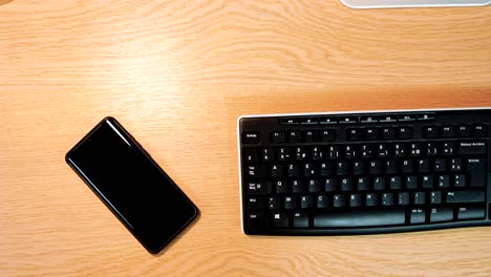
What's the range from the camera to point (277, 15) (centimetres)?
Approximately 79.4 cm
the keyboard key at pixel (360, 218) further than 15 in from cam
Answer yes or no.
Yes
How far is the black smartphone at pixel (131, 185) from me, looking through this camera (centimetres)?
Approximately 79.9 cm
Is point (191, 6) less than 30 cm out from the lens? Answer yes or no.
No
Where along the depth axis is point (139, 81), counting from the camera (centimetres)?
Approximately 79.4 cm
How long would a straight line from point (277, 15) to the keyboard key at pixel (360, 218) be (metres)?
Approximately 0.254 m
